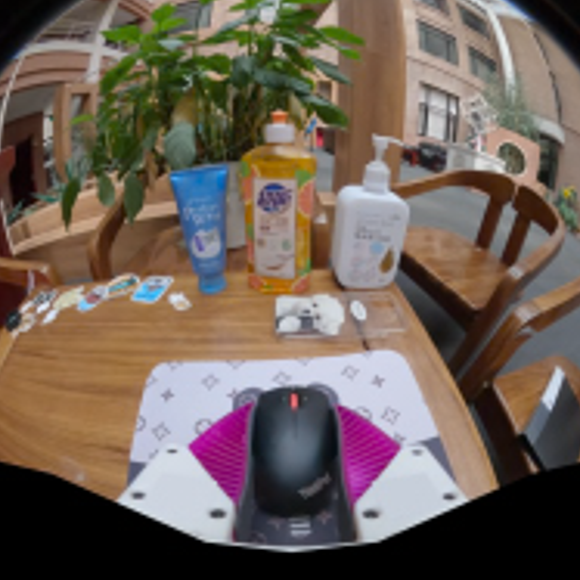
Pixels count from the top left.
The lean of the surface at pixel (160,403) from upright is 89 deg.
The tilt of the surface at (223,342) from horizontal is 0 deg.
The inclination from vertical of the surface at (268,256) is 3 deg.
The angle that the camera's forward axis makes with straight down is 55 deg.
